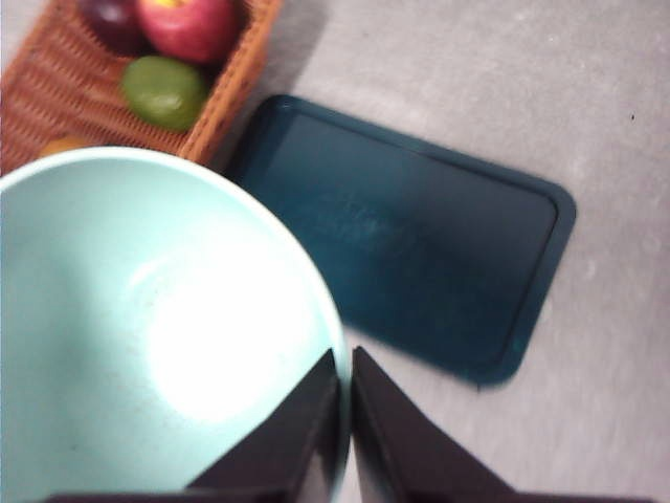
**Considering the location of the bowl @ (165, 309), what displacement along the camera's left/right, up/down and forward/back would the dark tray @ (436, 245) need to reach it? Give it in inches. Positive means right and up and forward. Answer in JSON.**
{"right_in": -5.1, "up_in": -0.9, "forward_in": -7.6}

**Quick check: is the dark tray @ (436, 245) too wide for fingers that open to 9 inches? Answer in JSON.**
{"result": false}

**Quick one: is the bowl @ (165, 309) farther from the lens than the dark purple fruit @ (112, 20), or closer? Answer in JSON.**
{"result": "closer"}

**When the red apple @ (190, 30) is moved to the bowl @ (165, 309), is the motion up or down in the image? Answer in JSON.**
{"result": "down"}

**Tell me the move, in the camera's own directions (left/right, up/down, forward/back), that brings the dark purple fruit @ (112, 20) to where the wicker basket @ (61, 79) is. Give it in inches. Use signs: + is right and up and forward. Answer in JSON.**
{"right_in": -2.3, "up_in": -1.4, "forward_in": 1.2}

